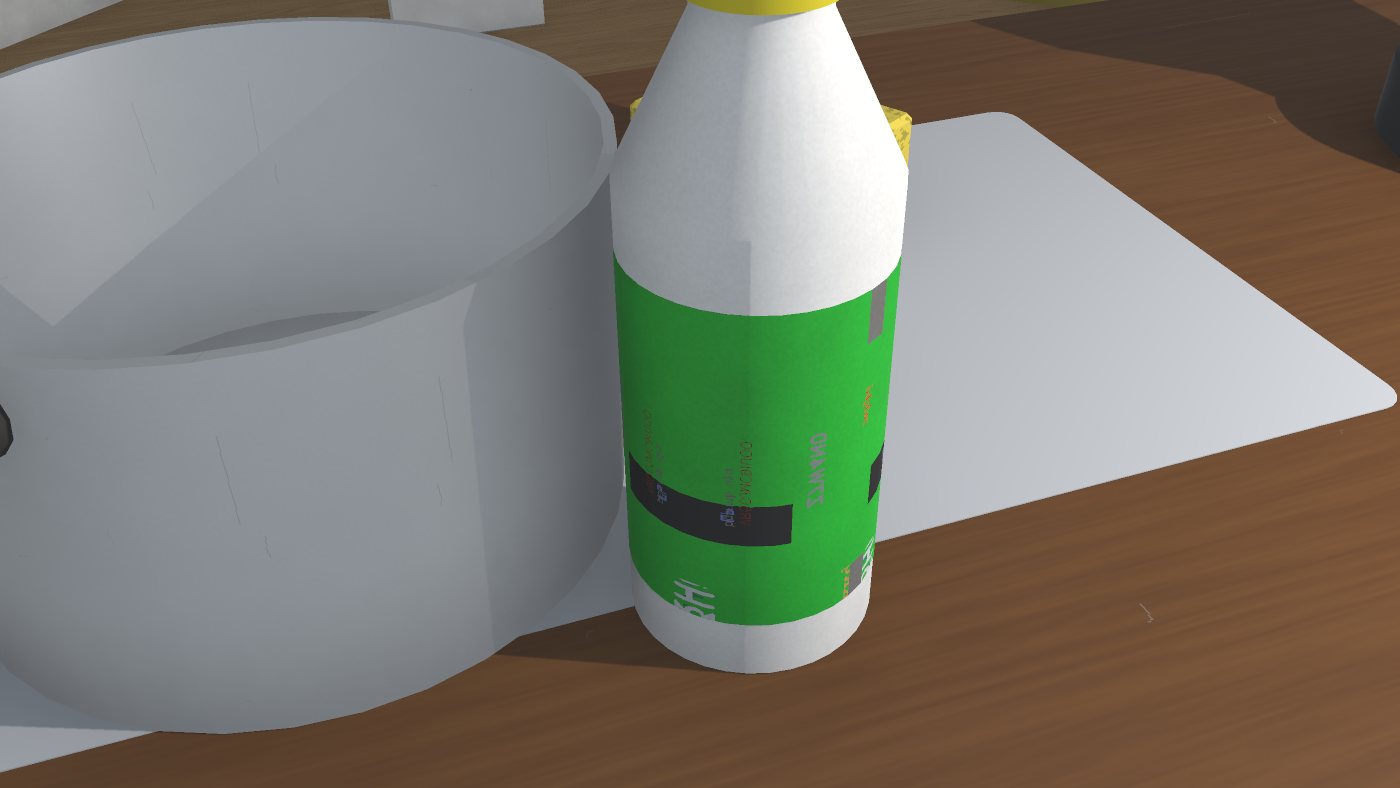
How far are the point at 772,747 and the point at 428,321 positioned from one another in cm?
11.4

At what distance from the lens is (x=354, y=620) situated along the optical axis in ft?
0.860

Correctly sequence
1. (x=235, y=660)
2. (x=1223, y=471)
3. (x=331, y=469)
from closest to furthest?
(x=331, y=469), (x=235, y=660), (x=1223, y=471)

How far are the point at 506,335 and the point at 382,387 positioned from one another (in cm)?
2.7

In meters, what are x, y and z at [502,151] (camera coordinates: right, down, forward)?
(-0.054, -0.066, 0.355)

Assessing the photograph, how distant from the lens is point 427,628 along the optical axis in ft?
0.896

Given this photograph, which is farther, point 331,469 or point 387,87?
point 387,87

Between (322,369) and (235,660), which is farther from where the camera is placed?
(235,660)

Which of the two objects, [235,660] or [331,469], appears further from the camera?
[235,660]

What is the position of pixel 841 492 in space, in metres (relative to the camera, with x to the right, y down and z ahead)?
(0.029, 0.020, 0.262)

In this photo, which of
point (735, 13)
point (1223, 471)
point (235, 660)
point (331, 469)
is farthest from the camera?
point (1223, 471)

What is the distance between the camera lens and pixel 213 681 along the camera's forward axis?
26.3cm

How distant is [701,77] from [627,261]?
38 millimetres

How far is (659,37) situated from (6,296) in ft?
8.821

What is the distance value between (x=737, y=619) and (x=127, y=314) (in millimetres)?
208

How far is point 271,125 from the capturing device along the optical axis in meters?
0.366

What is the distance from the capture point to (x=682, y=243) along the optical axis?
0.745 ft

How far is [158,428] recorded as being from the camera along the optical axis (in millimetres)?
224

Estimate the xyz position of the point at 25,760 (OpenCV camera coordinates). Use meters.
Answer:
(-0.140, 0.076, 0.268)

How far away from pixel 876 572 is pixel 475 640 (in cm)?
9.6

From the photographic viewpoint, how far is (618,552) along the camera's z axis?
0.318 m

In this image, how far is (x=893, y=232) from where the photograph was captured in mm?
237

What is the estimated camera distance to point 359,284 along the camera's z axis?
0.397 meters
